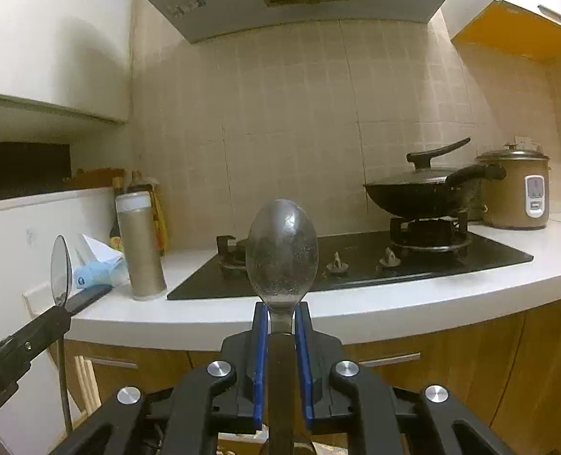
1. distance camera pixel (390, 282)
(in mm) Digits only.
449
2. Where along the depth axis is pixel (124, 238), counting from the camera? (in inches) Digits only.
19.5
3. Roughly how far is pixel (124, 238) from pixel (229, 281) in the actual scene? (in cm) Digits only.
22.1
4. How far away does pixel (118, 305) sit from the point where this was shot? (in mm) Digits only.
481
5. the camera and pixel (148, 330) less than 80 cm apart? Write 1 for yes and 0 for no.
1
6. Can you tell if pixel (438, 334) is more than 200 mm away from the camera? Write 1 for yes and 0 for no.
1
